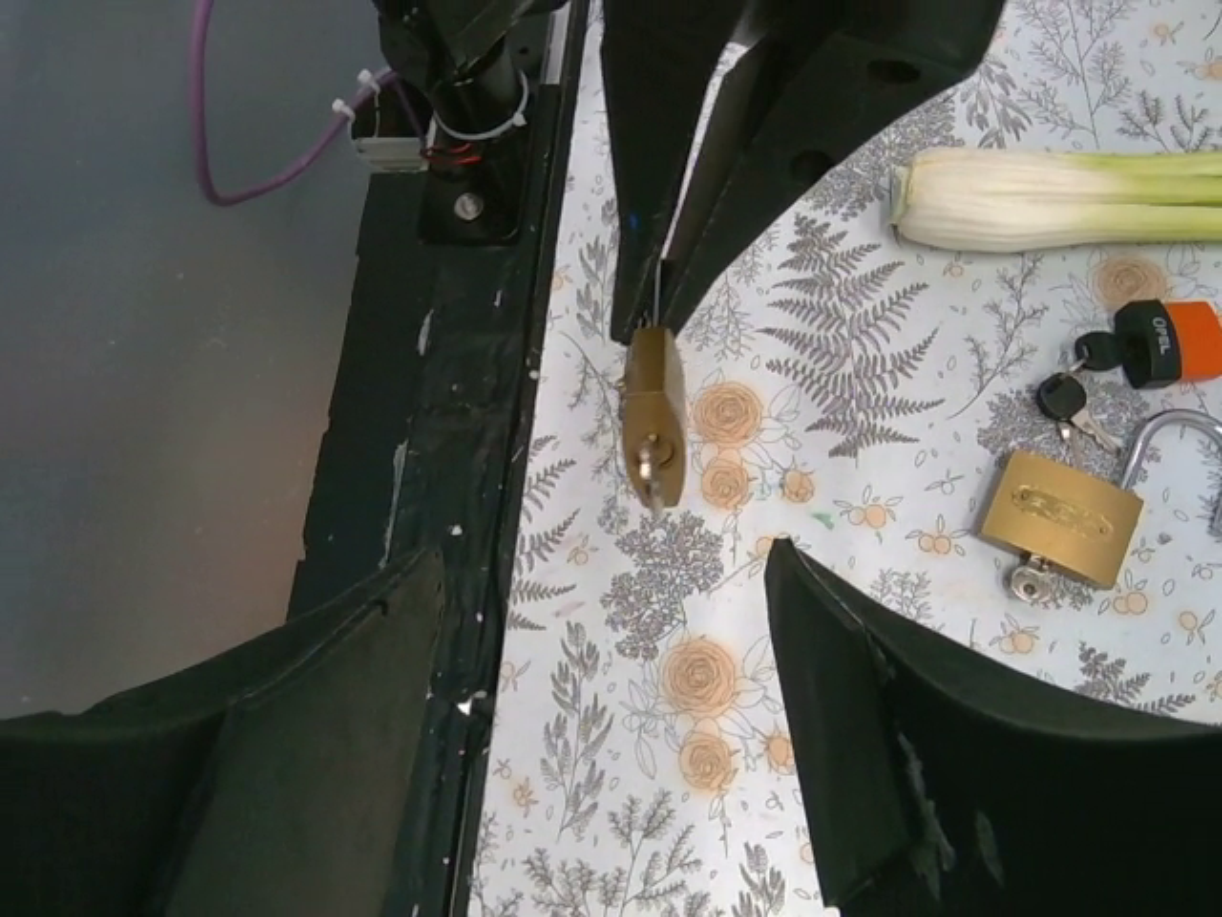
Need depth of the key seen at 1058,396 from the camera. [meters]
approximately 0.394 meters

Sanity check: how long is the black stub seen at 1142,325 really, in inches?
approximately 1.8 inches

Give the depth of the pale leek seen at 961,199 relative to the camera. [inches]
approximately 15.9 inches

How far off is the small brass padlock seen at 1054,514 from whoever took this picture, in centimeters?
approximately 37.4 centimeters

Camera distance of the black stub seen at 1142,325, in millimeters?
approximately 389 millimeters

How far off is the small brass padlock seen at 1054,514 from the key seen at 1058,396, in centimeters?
approximately 6.6 centimeters

